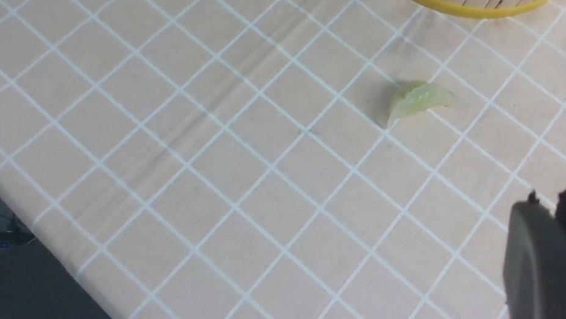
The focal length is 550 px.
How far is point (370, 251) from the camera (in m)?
0.41
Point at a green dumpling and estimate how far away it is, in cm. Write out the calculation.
Location: (416, 99)
Edges: (389, 107), (445, 88)
Size in pixels = √((445 - 389)² + (107 - 88)²) = 59 px
Physical size ≈ 4.6 cm
Depth = focal length · physical size / size in pixels = 550 · 4.6 / 59 = 42.9 cm
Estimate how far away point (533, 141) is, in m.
0.45
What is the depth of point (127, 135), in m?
0.42
